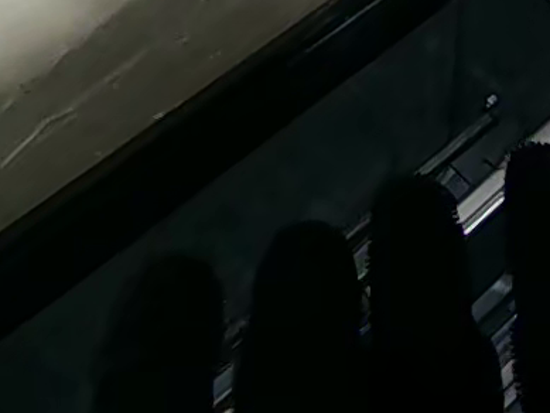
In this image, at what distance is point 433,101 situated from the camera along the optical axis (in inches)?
7.68

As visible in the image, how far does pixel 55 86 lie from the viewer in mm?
188

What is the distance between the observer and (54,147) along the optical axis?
0.205m

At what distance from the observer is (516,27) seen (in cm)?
19.0

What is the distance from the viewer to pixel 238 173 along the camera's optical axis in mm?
206

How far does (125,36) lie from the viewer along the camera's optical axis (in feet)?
0.621

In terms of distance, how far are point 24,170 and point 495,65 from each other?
0.379 feet

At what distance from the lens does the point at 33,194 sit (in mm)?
213

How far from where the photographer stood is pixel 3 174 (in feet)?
0.660

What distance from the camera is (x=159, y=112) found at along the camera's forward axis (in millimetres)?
218

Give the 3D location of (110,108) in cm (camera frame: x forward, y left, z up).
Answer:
(20.5, 3.8, 2.5)

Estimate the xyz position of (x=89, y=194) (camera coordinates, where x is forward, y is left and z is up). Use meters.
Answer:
(0.184, 0.037, 0.004)

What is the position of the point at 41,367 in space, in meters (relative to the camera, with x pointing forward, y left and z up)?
(0.198, 0.048, -0.034)
